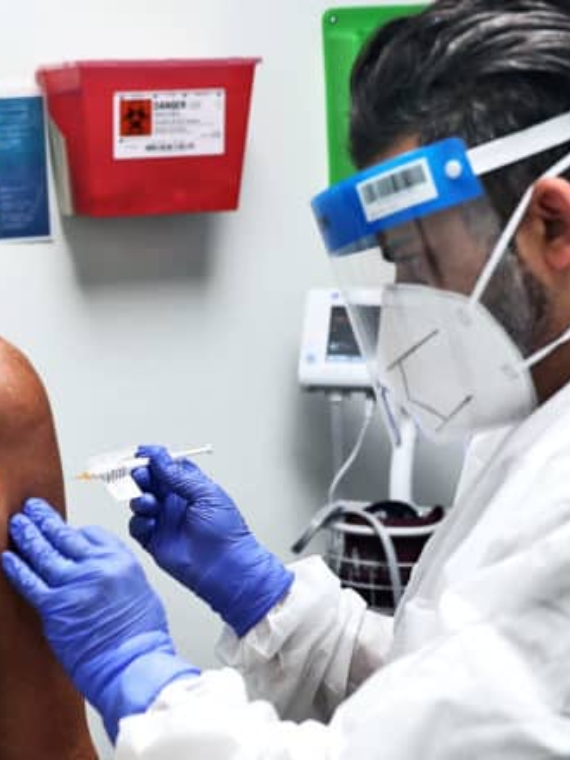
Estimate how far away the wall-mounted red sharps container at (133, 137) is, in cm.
224.0
